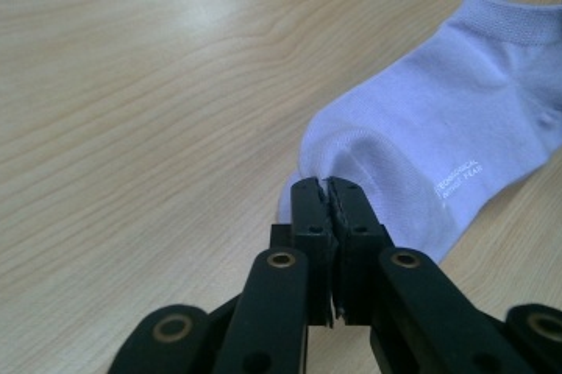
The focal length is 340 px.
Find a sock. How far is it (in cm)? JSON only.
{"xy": [444, 130], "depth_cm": 15.0}
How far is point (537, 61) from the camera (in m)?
0.161
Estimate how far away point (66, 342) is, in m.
0.136
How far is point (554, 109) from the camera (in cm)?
16.8
